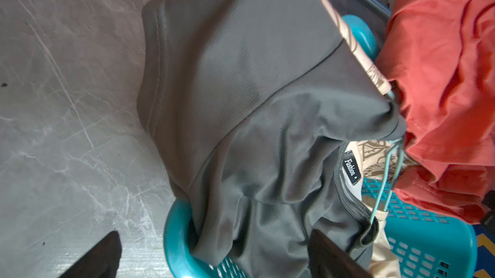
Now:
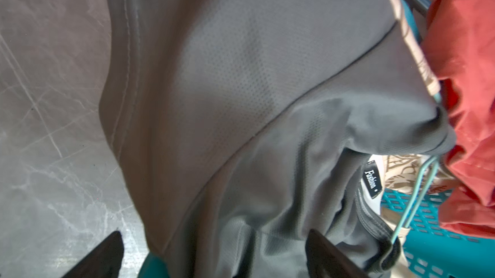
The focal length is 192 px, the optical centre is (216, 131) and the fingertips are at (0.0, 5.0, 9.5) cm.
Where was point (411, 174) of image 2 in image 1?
[384, 162]
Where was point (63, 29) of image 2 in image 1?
[96, 45]
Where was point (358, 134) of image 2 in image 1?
[329, 124]
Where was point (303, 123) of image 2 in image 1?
[282, 111]
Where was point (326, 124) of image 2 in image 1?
[300, 112]
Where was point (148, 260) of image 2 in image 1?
[176, 204]
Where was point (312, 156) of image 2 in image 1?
[291, 137]
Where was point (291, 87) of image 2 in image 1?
[271, 84]
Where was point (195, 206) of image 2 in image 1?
[208, 163]
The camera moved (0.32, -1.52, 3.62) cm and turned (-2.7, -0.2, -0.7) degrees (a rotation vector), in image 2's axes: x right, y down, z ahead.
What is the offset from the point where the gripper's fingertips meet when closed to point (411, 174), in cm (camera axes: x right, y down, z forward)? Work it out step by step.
Same point in image 1: (384, 162)
Lens distortion: small
With the camera's turn undone = (384, 162) rotated by (2.7, 0.2, 0.7) degrees = (384, 155)
Parallax in x = 384 - 411 = -27 px
Pixels from centre = 384 - 216 = 168 px
Depth = (focal length × move right - pixels from centre × move ahead) / parallax = (192 × 0.32 - 168 × 3.62) / (-27) = (61.44 - 608.16) / (-27) = -546.72 / (-27) = 20.2 cm
Right of the camera ≈ 20.6 cm
Down from the camera ≈ 4.2 cm
From the fingertips = (right, down, depth) - fingertips = (20.6, 4.2, 20.2) - (0.0, 5.0, 9.5) = (20.6, -0.8, 10.7) cm
Between the fingers? no
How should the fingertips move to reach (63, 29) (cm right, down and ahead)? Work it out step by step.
Same point in image 1: (96, 45)
Lens distortion: small
With the camera's turn undone = (96, 45) rotated by (2.7, 0.2, 0.7) degrees = (95, 33)
Parallax in x = 95 - 63 = 32 px
Pixels from centre = 95 - 216 = -121 px
Depth = (focal length × move right - pixels from centre × move ahead) / parallax = (192 × 0.32 - (-121) × 3.62) / 32 = (61.44 - (-438.02)) / 32 = 499.46 / 32 = 15.6 cm
Right of the camera ≈ -12.4 cm
Down from the camera ≈ -7.8 cm
From the fingertips = (right, down, depth) - fingertips = (-12.4, -7.8, 15.6) - (0.0, 5.0, 9.5) = (-12.4, -12.8, 6.1) cm
Between the fingers? no
